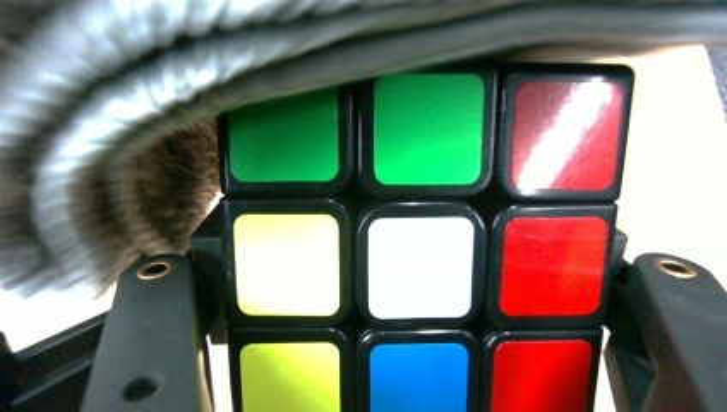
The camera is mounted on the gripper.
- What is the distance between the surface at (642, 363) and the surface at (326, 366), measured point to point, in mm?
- about 58 millimeters
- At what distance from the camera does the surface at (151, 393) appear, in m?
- about 0.049 meters
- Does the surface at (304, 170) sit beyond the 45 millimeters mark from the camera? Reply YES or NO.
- YES
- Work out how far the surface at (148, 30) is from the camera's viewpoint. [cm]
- about 6.1 centimeters
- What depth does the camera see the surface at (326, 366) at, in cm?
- about 7.1 centimeters
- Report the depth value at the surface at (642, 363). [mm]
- about 67 millimeters
